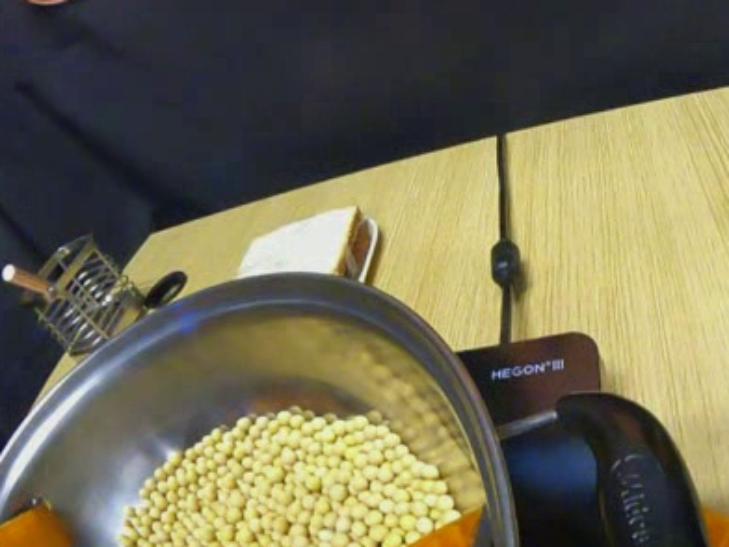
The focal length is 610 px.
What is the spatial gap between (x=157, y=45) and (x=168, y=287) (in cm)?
31.0

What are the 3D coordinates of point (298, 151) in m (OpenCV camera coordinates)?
(-0.085, -0.162, 0.708)

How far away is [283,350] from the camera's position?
249mm

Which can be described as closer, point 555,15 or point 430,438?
point 430,438

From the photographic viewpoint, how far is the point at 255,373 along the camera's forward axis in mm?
263

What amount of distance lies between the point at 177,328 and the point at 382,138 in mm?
454

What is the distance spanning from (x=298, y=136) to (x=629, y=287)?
0.474 m

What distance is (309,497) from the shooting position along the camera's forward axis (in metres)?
0.215

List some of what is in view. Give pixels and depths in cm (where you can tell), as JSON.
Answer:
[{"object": "pot", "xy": [216, 358], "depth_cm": 26.8}, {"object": "cooktop", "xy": [532, 376], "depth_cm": 24.1}, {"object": "cable", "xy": [504, 246]}]

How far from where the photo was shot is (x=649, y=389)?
0.267 m

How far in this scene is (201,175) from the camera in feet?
2.537

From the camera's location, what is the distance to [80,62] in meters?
0.674

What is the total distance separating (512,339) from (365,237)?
17.5 centimetres

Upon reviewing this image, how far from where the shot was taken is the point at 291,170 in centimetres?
73.2

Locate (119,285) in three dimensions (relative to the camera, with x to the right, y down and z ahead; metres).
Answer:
(-0.249, 0.015, 0.562)

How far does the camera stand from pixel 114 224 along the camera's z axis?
2.814 feet

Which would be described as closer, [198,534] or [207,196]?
[198,534]

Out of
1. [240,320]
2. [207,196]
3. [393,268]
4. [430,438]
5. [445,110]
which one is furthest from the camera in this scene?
[207,196]
